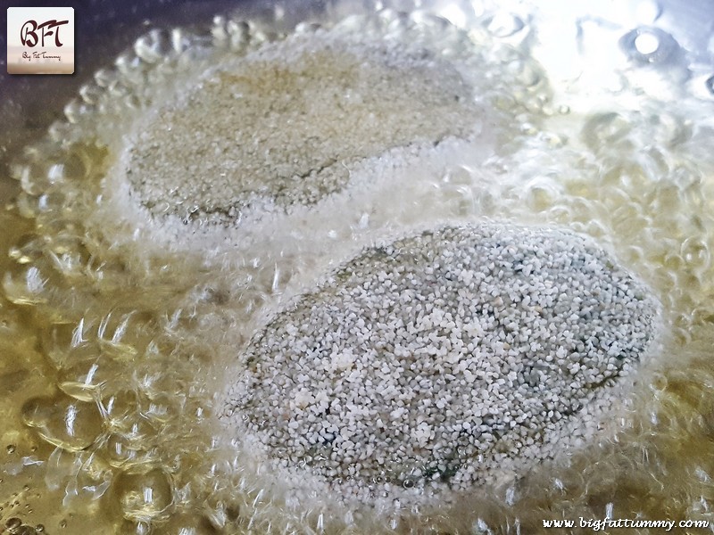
How much more depth does the white breadcrumb coating at (294, 125) have than the rava crumb coating at (441, 361)? Reply in plain English.
Compared with the rava crumb coating at (441, 361), the white breadcrumb coating at (294, 125) is farther from the lens by 3.8 centimetres.
If I drew a straight line from the white breadcrumb coating at (294, 125) to pixel (164, 328), how long would it be? Reply in plain English.
Going straight from the white breadcrumb coating at (294, 125) to pixel (164, 328) covers 5.4 centimetres.
What's the range from the camera to the oil bubble at (63, 421)? Reply in plain English.
As far as I can tell, the oil bubble at (63, 421) is 19.0 centimetres from the camera.
how far the rava crumb coating at (441, 361) from the oil bubble at (63, 421)
Reply in plain English.
Between the rava crumb coating at (441, 361) and the oil bubble at (63, 421), the distance is 7.5 centimetres.
Estimate the distance from the camera to pixel (506, 382). Reply in plain English.
The distance between the camera and pixel (506, 382) comes out to 17.9 centimetres.
camera to pixel (408, 435) distance pls
Reply in plain English.
Pixel (408, 435) is at a depth of 17.7 centimetres.
